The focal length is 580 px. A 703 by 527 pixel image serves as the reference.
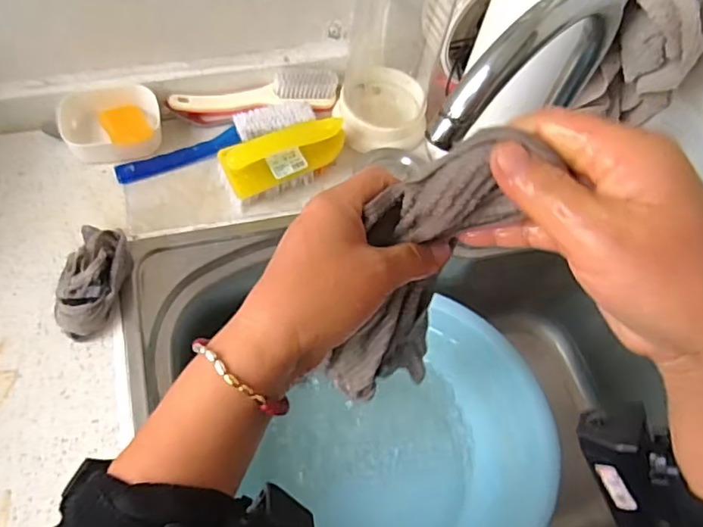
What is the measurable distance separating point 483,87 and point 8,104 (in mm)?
546

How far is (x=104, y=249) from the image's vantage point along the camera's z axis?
1.727ft

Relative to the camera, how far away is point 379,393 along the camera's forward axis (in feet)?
2.24

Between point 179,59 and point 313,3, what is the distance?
0.535 feet

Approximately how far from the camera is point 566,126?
0.24 metres

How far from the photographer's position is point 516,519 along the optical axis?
535mm

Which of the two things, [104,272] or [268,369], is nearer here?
[268,369]

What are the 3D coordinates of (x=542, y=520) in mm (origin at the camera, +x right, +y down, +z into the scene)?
(165, 225, 519)

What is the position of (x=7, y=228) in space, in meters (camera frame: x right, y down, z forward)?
(-0.358, -0.037, 0.577)

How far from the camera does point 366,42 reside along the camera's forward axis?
1.935 feet

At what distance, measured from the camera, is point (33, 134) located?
64.3 cm

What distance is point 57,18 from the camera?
1.866ft

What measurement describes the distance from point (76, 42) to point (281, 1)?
0.736 feet

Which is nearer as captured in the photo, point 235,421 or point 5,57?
point 235,421

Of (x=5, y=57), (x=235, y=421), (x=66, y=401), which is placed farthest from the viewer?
(x=5, y=57)

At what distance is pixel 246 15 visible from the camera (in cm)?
62.7

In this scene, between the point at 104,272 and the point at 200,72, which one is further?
the point at 200,72

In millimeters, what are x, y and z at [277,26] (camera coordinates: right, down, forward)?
(-84, -269, 650)

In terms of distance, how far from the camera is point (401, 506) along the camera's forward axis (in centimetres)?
62.2

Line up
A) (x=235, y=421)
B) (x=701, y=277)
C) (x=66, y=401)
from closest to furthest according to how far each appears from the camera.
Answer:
(x=701, y=277) < (x=235, y=421) < (x=66, y=401)

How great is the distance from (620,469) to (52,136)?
636 millimetres

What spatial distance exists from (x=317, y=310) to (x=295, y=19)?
49.0 cm

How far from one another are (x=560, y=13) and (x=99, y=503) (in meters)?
0.36
